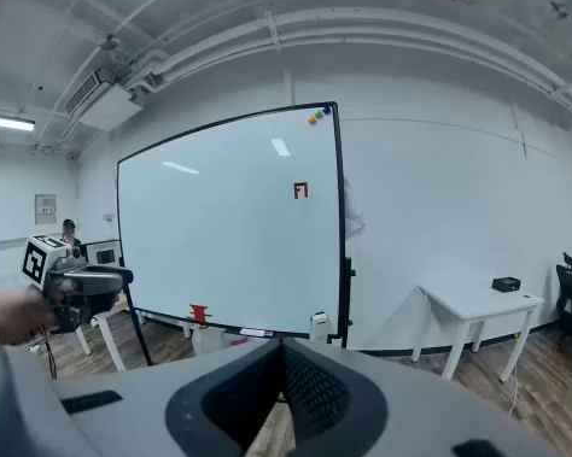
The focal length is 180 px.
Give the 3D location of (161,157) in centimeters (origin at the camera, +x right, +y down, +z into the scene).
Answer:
(-61.1, -37.0, 78.2)

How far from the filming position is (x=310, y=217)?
65.1 centimetres

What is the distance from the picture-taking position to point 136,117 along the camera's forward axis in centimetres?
202.2

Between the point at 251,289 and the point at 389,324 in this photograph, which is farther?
the point at 389,324

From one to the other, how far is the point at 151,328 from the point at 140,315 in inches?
12.80

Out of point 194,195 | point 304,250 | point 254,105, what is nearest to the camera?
point 304,250

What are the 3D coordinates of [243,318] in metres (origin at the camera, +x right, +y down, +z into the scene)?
(-0.186, 0.389, 0.712)

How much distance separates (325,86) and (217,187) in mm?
1575

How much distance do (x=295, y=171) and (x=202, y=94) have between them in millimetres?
2048

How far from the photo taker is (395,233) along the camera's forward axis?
140.7cm

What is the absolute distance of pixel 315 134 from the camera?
642 millimetres

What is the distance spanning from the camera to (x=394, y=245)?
4.617 feet

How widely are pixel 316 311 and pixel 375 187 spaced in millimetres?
1206

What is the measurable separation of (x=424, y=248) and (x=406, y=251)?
17.3 centimetres

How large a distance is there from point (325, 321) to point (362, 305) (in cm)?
106.5

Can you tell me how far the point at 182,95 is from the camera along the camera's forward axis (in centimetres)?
185.9

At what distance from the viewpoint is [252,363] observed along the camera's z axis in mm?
68

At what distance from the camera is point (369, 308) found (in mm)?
1438

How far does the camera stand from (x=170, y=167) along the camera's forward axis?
768 mm

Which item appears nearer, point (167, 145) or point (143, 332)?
point (167, 145)

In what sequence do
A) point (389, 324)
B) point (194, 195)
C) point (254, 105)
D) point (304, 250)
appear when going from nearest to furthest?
1. point (304, 250)
2. point (194, 195)
3. point (389, 324)
4. point (254, 105)

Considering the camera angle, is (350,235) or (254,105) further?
(254,105)

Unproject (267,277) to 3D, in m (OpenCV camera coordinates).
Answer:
(-0.073, 0.192, 0.687)
